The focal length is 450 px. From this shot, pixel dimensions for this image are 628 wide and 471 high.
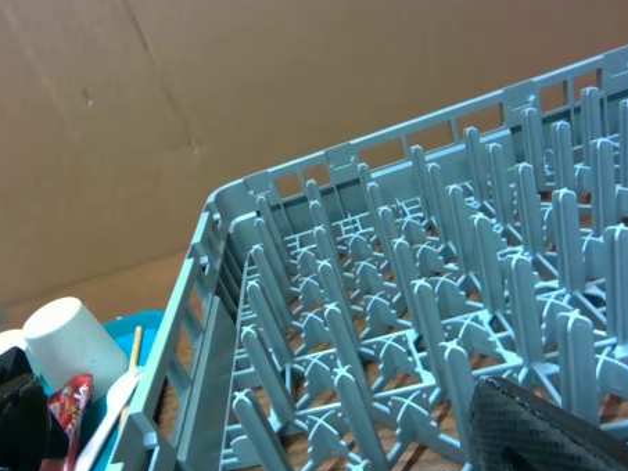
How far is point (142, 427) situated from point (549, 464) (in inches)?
8.18

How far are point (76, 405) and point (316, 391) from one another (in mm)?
197

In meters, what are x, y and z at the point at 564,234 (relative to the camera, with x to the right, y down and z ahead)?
(0.161, 0.000, 0.311)

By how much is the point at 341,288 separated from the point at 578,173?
0.816ft

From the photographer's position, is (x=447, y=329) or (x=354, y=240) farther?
(x=354, y=240)

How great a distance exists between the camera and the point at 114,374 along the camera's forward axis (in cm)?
39.8

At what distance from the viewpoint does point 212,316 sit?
37.5cm

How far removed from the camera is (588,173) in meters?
0.433

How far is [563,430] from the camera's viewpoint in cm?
7.4

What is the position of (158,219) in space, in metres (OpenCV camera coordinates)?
(-0.223, -0.023, 0.623)

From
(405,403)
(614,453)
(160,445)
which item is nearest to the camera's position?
(614,453)

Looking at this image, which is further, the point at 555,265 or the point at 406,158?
the point at 406,158

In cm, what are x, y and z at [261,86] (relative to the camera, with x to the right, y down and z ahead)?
(-6.6, -18.2, 54.6)

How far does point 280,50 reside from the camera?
528 millimetres

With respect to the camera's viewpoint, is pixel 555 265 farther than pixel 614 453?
Yes

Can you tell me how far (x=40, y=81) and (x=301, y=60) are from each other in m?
0.330

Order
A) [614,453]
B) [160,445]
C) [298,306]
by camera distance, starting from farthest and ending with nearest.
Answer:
[298,306] → [160,445] → [614,453]

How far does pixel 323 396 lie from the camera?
33.3 cm

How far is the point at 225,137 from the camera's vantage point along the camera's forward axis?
0.573 m

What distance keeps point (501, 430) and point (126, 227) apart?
2.039 feet

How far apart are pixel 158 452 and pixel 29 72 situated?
0.516 m

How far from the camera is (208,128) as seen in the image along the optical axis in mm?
567

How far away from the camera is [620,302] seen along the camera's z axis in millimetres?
277
